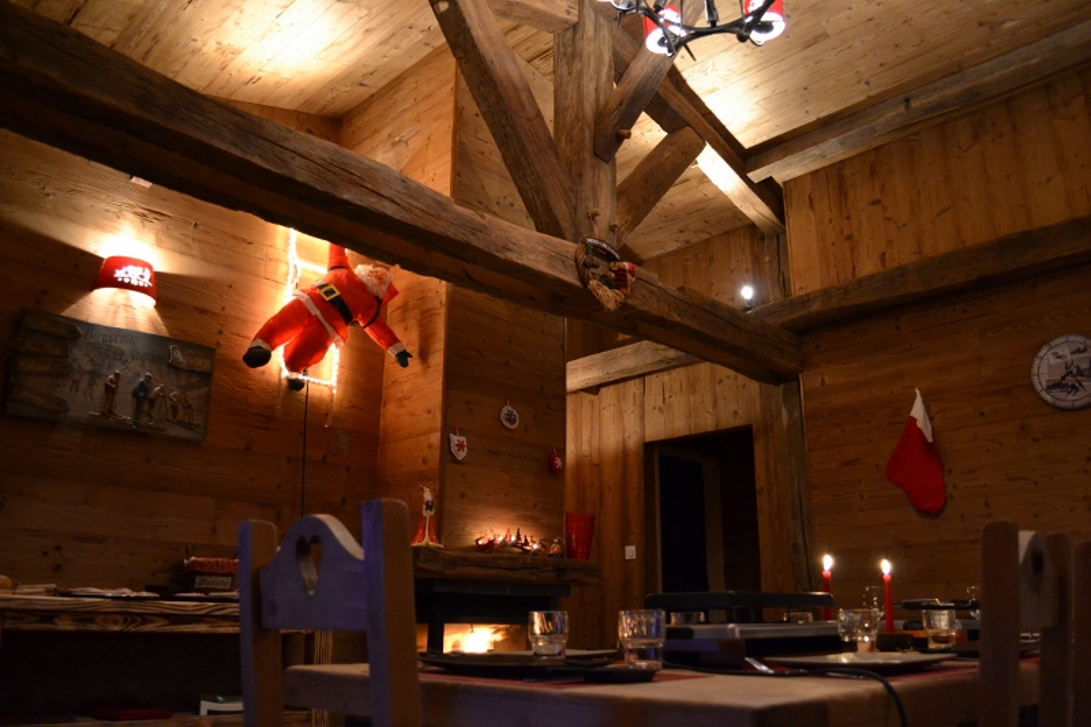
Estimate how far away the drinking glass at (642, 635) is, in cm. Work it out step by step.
Endpoints: (643, 609), (643, 668)
Real size ≈ 9.4 cm
Apparent size = 668 − 609 = 59 px
Focal length ≈ 880 px
Depth = focal length × real size ÷ apparent size = 880 × 9.4 ÷ 59 = 140.2 cm
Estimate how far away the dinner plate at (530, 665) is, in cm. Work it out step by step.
Endpoints: (419, 660), (616, 660)
Real size ≈ 29.0 cm
Apparent size = 616 − 419 = 197 px
Depth = focal length × real size ÷ apparent size = 880 × 29.0 ÷ 197 = 129.5 cm
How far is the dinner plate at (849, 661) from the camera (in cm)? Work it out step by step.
Endpoints: (766, 659), (952, 659)
Real size ≈ 28.2 cm
Apparent size = 952 − 766 = 186 px
Depth = focal length × real size ÷ apparent size = 880 × 28.2 ÷ 186 = 133.4 cm
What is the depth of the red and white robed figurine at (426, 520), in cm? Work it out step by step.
Endpoints: (428, 487), (426, 545)
Real size ≈ 32.2 cm
Apparent size = √((428 − 426)² + (545 − 487)²) = 58 px
Depth = focal length × real size ÷ apparent size = 880 × 32.2 ÷ 58 = 488.6 cm
